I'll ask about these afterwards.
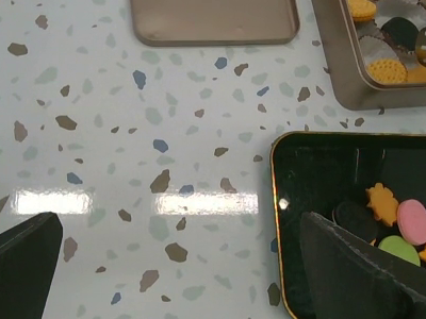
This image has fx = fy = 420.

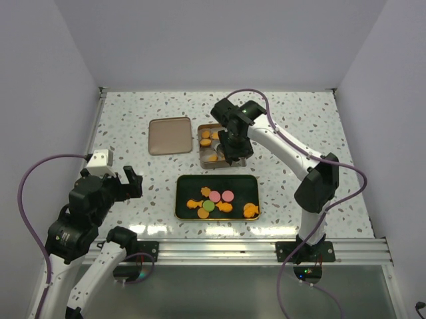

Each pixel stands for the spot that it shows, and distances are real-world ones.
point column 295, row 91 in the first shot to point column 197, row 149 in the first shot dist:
0.129 m.
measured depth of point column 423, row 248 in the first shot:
0.420 m.
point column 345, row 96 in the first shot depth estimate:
0.444 m.
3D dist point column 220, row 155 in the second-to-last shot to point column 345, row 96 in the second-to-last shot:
0.151 m.
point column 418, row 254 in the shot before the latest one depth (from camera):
0.407 m.
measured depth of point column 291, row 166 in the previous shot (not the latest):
0.421 m.
